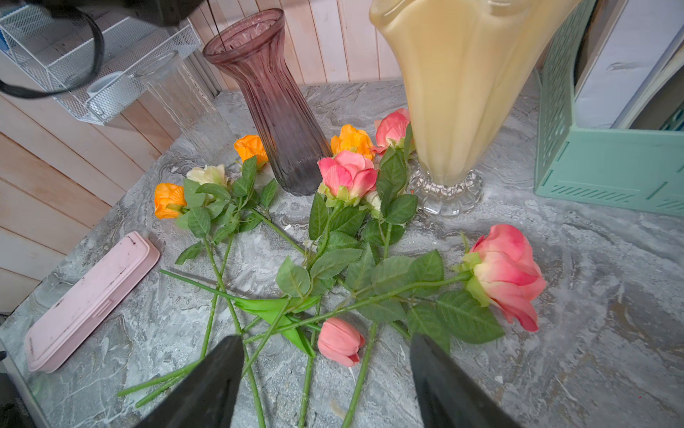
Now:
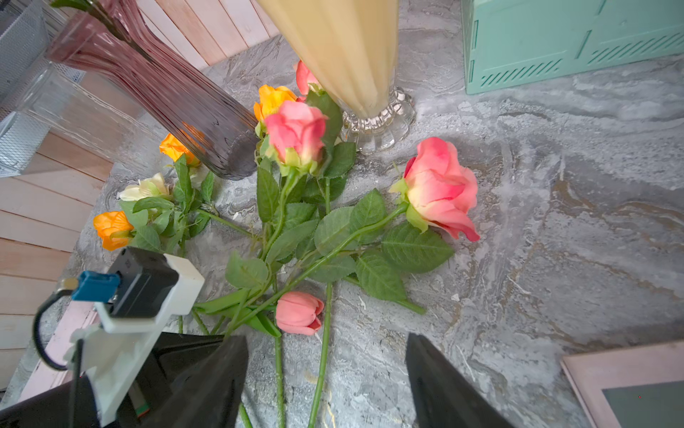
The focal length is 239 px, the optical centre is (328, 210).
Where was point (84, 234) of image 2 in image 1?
[130, 193]
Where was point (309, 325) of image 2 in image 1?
[350, 357]
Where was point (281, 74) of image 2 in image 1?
[356, 117]
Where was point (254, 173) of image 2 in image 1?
[313, 195]
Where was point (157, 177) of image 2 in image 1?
[221, 167]
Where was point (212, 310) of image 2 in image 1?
[250, 308]
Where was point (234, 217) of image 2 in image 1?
[286, 228]
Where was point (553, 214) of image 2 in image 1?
[608, 332]
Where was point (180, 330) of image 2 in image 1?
[210, 316]
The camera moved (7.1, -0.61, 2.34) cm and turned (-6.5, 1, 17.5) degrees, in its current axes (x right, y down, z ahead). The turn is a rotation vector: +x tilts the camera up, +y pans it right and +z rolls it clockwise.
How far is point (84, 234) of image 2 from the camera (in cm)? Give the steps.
In image 1: (130, 193)
Lens distortion: small
Corrected for the turn = (130, 193) rotated by (6.5, -1, -17.5) degrees = (123, 228)
Shift in x = 123 - 84 = 39 px
Pixels from centre = 123 - 328 = -205 px
Depth = (focal length · move right - pixels from centre · move ahead) / shift = (239 · 7.1 - (-205) · 2.34) / 39 = (1696.9 - (-479.7)) / 39 = 2176.6 / 39 = 55.8 cm
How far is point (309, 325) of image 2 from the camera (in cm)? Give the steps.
In image 1: (350, 357)
Lens distortion: small, but non-square pixels can throw off triangulation
Depth ≈ 22.9 cm
